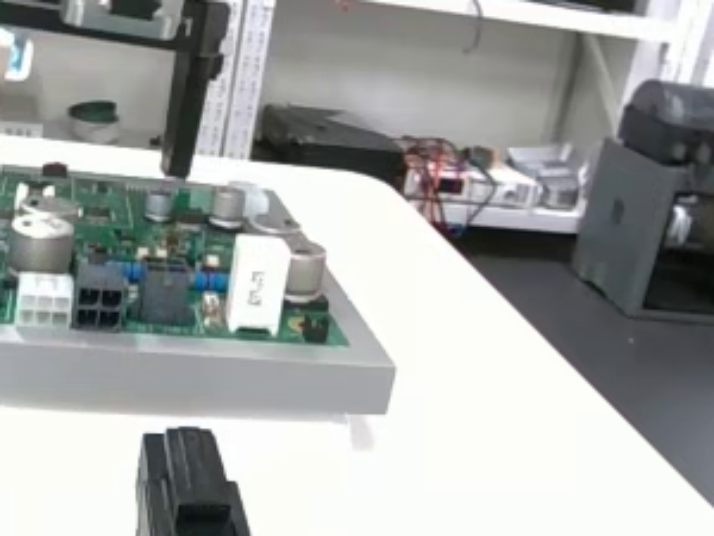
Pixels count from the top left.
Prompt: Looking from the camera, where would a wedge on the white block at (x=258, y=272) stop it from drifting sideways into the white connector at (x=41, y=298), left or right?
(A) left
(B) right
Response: (A) left

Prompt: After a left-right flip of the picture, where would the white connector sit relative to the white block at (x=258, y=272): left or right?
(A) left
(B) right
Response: (B) right

